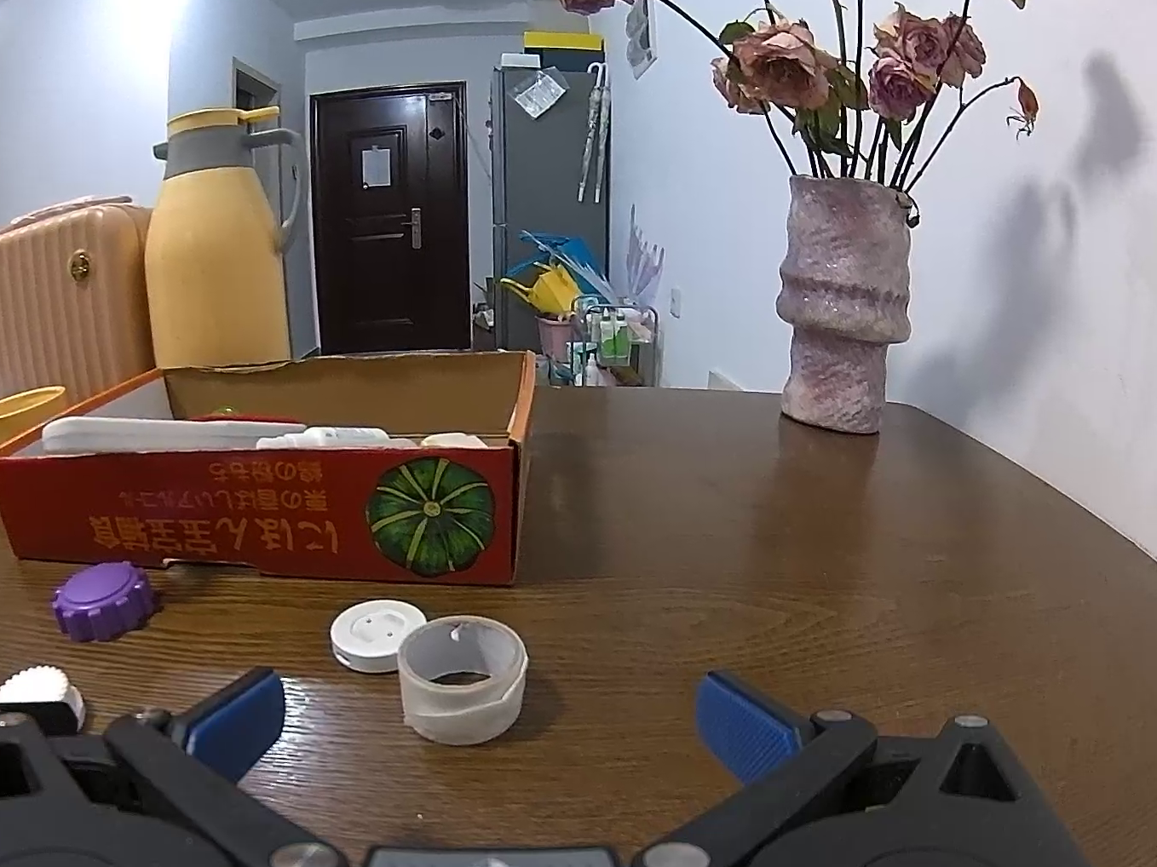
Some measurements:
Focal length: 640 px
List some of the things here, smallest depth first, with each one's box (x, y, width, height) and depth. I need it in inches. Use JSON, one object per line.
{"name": "white tape roll", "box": [398, 617, 130, 128], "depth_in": 7.9}
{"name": "white round button", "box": [331, 600, 96, 74], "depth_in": 9.9}
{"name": "purple bottle cap", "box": [52, 562, 104, 80], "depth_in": 10.0}
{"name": "pink dried rose", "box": [732, 20, 106, 90], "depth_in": 12.2}
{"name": "pink dried rose", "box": [869, 55, 62, 67], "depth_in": 12.8}
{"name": "pink flower vase", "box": [777, 176, 134, 258], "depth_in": 18.6}
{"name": "yellow thermos jug", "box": [146, 107, 159, 261], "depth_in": 19.3}
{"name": "pink dried rose", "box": [711, 57, 57, 58], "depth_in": 19.3}
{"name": "gray refrigerator", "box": [492, 68, 118, 284], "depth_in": 104.4}

